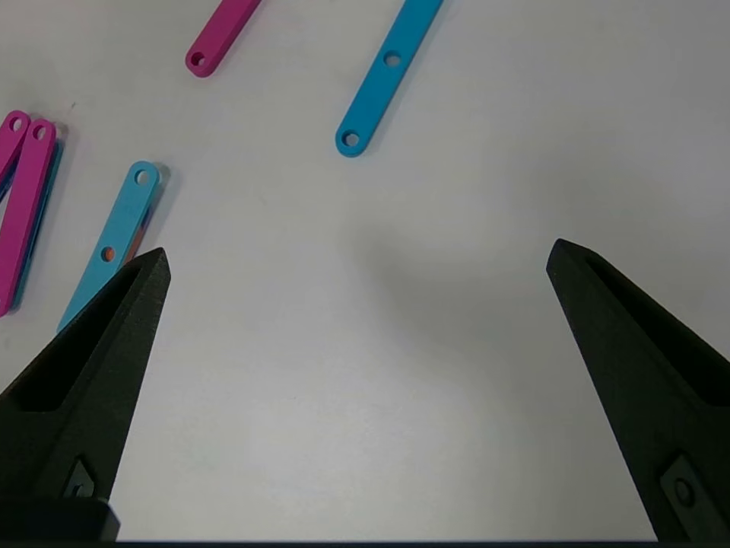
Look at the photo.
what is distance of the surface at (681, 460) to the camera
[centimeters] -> 8.3 centimeters
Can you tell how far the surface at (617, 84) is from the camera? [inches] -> 10.6 inches
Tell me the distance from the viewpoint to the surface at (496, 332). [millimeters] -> 259 millimeters
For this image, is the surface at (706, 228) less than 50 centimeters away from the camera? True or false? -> true
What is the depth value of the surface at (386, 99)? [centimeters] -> 27.6 centimeters
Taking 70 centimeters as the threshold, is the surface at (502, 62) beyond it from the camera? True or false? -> false
